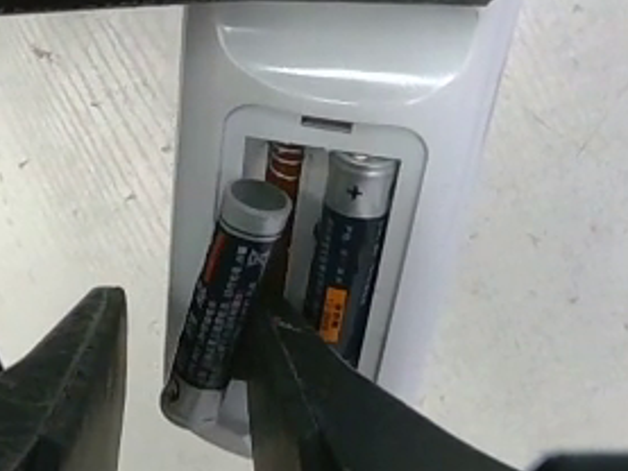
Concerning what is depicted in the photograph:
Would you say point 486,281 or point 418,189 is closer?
point 418,189

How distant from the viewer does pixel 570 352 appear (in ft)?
1.041

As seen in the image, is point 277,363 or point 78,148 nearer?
point 277,363

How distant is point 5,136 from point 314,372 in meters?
0.232

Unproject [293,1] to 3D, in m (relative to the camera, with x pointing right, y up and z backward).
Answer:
(-0.003, 0.030, -0.112)

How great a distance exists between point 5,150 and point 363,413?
0.246 m

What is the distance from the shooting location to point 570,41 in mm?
296

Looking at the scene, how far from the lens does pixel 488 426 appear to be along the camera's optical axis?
1.060 feet

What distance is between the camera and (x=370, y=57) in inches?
4.50

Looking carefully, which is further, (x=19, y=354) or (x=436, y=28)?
(x=19, y=354)

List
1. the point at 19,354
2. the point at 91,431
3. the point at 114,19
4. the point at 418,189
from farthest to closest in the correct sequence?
the point at 19,354 → the point at 114,19 → the point at 418,189 → the point at 91,431

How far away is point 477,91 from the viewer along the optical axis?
4.64 inches

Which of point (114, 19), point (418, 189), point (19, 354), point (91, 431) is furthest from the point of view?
point (19, 354)

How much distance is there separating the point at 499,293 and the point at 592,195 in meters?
0.044

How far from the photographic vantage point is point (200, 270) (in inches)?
5.41

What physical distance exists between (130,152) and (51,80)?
37 millimetres

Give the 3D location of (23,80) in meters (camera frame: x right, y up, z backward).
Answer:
(-0.101, 0.054, -0.300)

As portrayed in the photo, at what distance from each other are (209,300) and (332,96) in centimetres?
3.9

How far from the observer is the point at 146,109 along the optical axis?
11.88 inches

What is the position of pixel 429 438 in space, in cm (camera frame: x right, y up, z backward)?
(1.1, -1.9, -8.7)

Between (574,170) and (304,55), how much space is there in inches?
8.22

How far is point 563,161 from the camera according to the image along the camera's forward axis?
30.4 cm

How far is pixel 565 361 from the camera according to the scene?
0.318 metres
